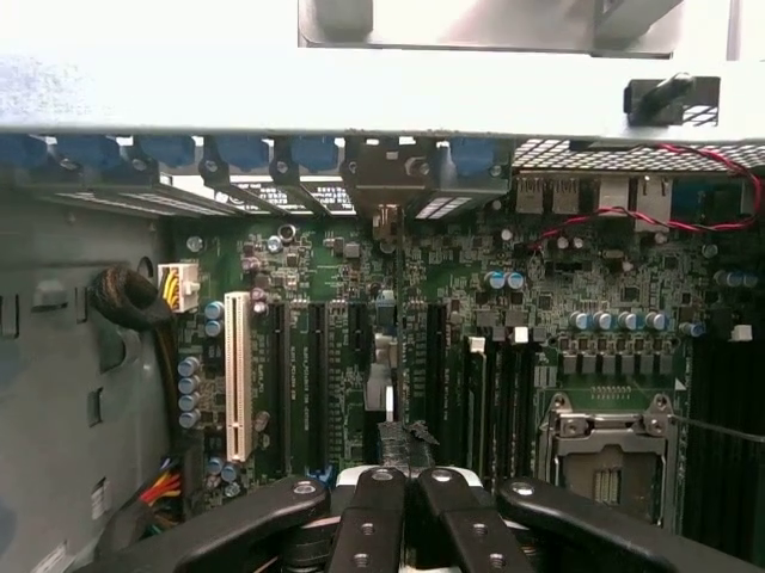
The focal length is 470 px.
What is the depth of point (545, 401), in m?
0.25
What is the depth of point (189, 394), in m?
0.24
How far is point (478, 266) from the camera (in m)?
0.25
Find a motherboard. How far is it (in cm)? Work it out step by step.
Position in the image: (534, 345)
Edges: (179, 330), (691, 355)
Size in the image = sqrt((691 - 179)^2 + (355 - 330)^2) = 513 px
Real size ≈ 27.4 cm
Distance = focal length * real size / size in the image = 470 * 27.4 / 513 = 25.1 cm
